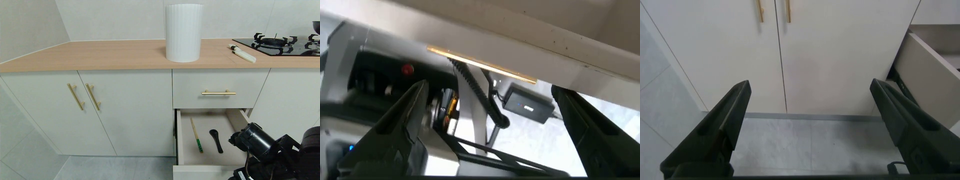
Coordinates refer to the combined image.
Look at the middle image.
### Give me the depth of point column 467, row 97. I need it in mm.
449 mm from the camera.

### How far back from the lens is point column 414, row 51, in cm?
I'd estimate 40.7 cm.

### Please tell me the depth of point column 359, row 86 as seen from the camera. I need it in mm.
It's 437 mm away.

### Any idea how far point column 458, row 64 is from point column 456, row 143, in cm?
~19.5 cm

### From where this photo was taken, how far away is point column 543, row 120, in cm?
About 73.0 cm from the camera.

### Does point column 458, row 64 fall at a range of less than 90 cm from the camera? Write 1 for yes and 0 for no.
1

